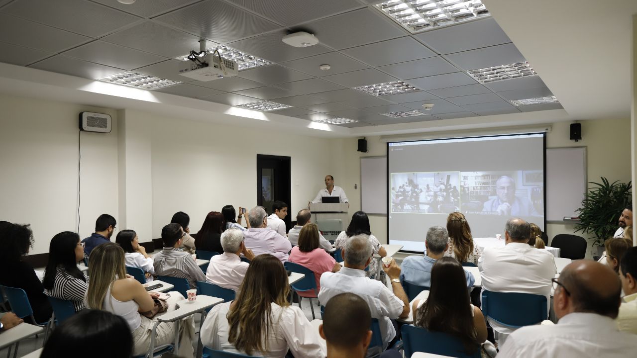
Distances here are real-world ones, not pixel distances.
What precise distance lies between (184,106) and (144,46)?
2154 millimetres

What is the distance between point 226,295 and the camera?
3.22 metres

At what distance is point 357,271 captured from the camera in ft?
8.73

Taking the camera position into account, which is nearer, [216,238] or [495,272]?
[495,272]

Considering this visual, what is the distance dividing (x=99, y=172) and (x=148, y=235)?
111cm

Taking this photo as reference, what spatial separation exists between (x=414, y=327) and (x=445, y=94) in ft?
13.5

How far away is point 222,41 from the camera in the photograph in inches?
134

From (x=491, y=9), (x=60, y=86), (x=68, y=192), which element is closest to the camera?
(x=491, y=9)

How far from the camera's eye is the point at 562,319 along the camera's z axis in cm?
147

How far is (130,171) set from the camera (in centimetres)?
569

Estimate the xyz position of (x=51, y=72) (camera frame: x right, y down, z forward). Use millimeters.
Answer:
(-2827, -1128, 4223)

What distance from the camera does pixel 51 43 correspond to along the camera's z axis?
3.36 metres

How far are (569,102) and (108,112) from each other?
6411 millimetres

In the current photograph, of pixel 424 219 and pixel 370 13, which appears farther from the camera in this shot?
pixel 424 219

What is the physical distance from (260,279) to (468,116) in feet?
21.1

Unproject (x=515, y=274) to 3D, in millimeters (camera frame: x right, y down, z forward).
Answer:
(1562, 756, 3170)

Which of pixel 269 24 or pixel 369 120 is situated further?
pixel 369 120

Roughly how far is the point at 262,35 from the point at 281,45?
0.28m

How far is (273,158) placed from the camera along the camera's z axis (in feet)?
27.5

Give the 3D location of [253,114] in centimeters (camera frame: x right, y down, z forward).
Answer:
(-109, -109, 668)

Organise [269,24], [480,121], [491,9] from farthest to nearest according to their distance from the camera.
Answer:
[480,121] > [269,24] > [491,9]

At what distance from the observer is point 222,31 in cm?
316

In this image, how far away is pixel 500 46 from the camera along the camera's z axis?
3.53 m
